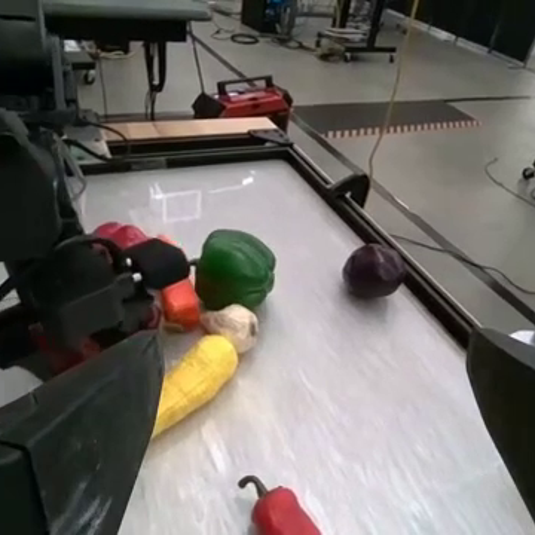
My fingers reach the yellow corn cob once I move 6.8 cm to the left, 16.0 cm down and 24.7 cm forward.
